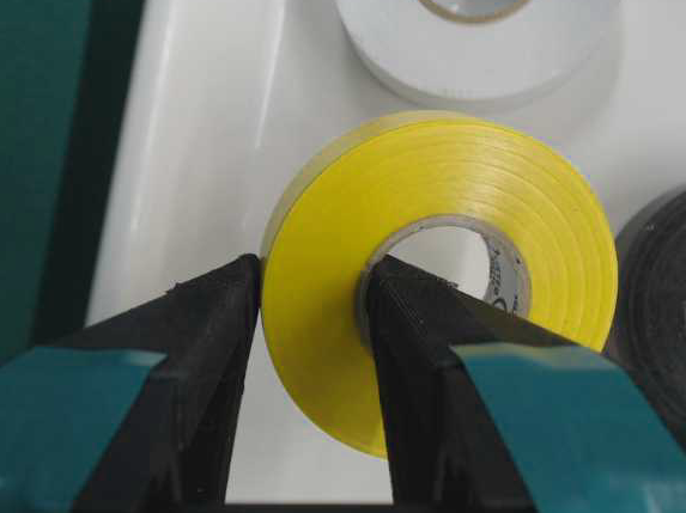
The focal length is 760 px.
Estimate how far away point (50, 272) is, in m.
0.242
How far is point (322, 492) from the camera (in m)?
0.215
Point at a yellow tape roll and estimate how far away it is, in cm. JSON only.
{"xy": [407, 172], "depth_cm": 12.9}
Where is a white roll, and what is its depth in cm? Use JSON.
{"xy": [431, 50], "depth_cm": 20.2}
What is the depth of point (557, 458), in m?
0.070
